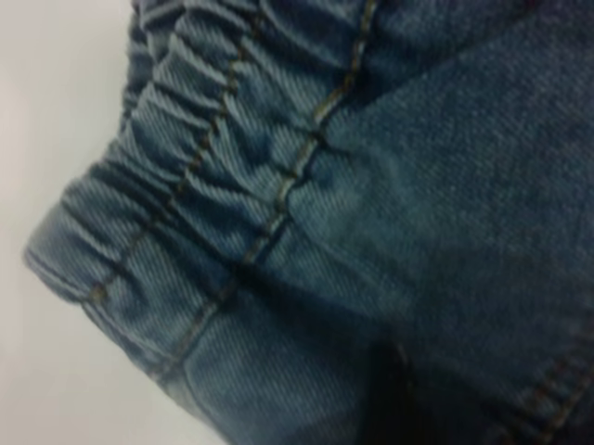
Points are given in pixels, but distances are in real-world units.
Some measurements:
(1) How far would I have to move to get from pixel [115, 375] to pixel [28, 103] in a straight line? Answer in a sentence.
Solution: Pixel [115, 375] and pixel [28, 103] are 120 millimetres apart.
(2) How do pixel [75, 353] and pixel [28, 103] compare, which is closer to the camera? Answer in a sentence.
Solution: From the camera's viewpoint, the closer of pixel [75, 353] and pixel [28, 103] is pixel [28, 103].
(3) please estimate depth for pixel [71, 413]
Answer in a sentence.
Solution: The range from the camera to pixel [71, 413] is 269 millimetres.
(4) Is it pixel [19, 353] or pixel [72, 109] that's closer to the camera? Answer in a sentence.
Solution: From the camera's viewpoint, the closer of pixel [19, 353] and pixel [72, 109] is pixel [72, 109].
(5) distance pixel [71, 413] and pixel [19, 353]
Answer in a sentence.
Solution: The straight-line distance between pixel [71, 413] and pixel [19, 353] is 38 millimetres.
